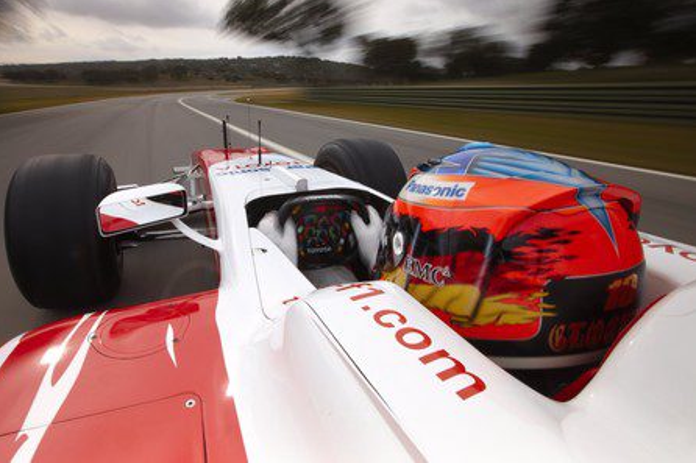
Okay, the steering wheel located at (x=323, y=228) versus the driver's helmet located at (x=518, y=253): which one's closer to the camera?
=> Should be the driver's helmet.
Teleop here, how wide is the driver's helmet located at (x=518, y=253) so I can set the jaws?
=> About 252 millimeters.
The mirror located at (x=141, y=208): how long?
=> Estimated 188 millimeters.
